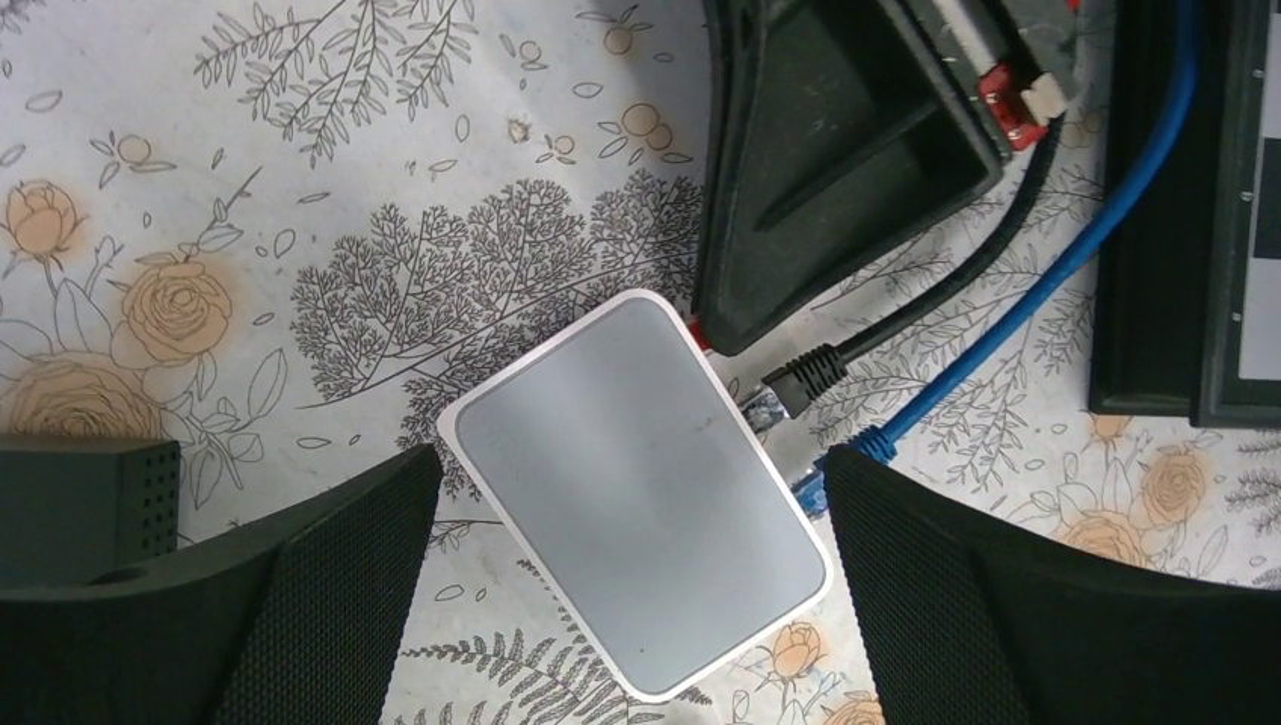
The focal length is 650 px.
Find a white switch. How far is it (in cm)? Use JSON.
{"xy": [641, 490], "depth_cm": 17.7}
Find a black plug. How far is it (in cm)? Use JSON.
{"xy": [801, 370], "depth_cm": 18.8}
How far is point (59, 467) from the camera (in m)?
0.146
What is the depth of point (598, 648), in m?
0.182
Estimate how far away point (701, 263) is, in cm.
17.6
